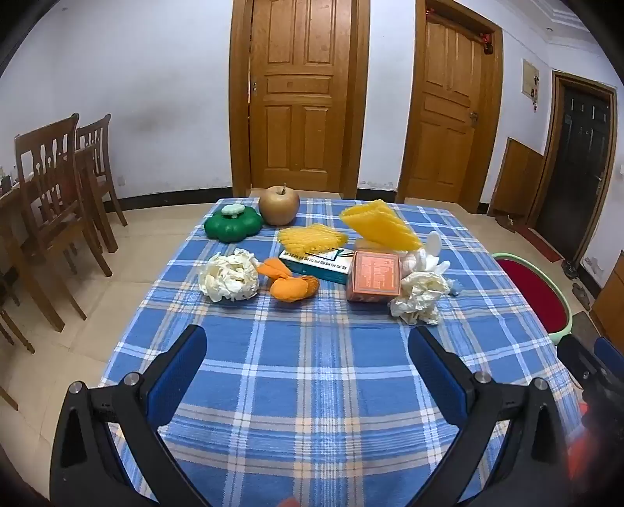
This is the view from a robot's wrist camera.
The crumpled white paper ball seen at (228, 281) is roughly 0.048 meters across.
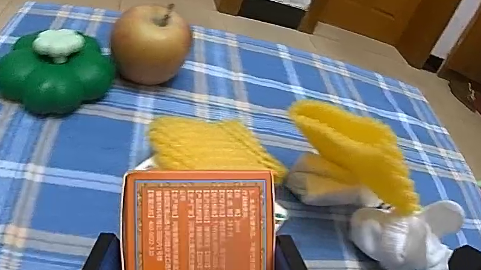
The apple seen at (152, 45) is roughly 0.065 meters across.
